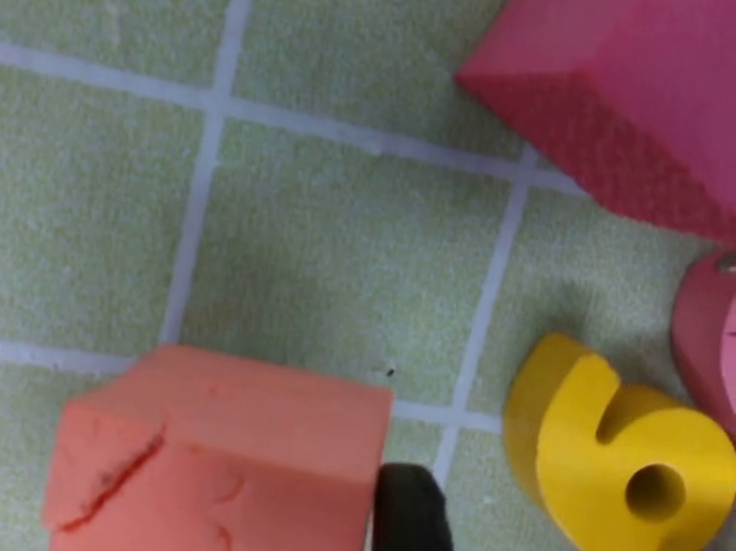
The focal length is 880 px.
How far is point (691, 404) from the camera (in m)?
0.159
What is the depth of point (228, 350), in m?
0.141
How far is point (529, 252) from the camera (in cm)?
14.7
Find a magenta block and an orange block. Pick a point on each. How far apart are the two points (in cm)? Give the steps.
Magenta block: pixel (620, 79), depth ≈ 10.5 cm
Orange block: pixel (213, 502), depth ≈ 9.6 cm
Difference across the image ≈ 6.7 cm
Depth difference = 10.5 - 9.6 = 0.9 cm
Distance = √(difference across the image² + depth difference²) = √(6.7² + 0.9²) = 6.8 cm
